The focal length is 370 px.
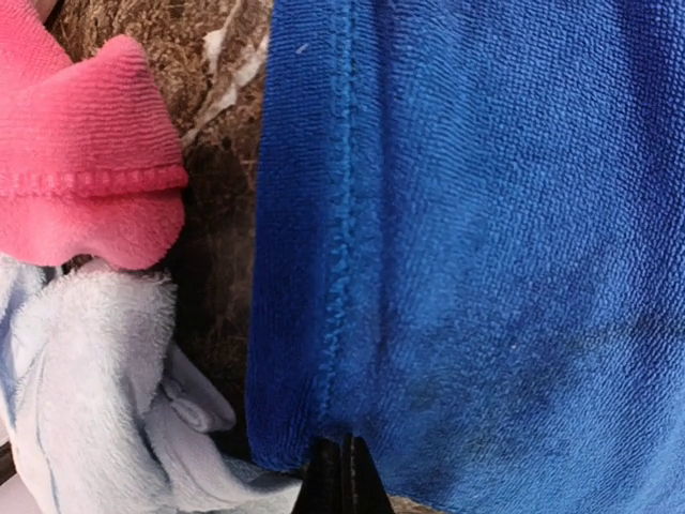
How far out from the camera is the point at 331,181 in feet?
0.26

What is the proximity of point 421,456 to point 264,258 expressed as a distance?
7.2 centimetres

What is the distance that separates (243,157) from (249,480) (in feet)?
0.32

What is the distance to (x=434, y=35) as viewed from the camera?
0.197 ft

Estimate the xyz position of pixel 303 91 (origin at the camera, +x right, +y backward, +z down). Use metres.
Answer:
(-0.006, -0.072, -0.035)

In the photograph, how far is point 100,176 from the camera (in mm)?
63

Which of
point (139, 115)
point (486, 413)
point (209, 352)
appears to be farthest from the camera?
point (209, 352)

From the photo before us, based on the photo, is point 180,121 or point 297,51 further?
point 180,121

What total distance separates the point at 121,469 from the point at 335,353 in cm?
7.7

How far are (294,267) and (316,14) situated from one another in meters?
0.06

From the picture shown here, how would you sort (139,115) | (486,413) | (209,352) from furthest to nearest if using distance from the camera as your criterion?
1. (209,352)
2. (486,413)
3. (139,115)

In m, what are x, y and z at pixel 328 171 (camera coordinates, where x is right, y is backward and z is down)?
(-0.001, -0.077, -0.019)

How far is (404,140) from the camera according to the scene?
0.07 m

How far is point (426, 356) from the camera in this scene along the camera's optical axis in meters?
0.08

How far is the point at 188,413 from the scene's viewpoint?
0.10m

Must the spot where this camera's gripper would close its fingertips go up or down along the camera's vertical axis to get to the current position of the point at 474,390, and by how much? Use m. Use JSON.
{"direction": "up", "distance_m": 0.021}

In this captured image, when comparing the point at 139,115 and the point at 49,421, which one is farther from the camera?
the point at 49,421

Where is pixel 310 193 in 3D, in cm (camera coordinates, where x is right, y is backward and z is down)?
(-0.5, -7.9, -1.4)

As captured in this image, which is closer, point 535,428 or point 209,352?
point 535,428

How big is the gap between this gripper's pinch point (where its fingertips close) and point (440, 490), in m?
0.04

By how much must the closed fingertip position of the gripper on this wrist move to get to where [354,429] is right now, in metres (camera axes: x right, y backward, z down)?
(0.004, -0.007, -0.004)

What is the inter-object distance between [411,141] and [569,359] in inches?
2.40

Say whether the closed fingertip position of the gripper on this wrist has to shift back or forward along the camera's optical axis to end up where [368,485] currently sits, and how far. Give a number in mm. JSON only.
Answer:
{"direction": "back", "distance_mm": 26}

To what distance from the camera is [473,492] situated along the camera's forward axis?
0.09m

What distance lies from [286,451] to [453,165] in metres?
0.08

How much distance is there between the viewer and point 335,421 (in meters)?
0.10

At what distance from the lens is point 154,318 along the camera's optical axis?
0.317 feet
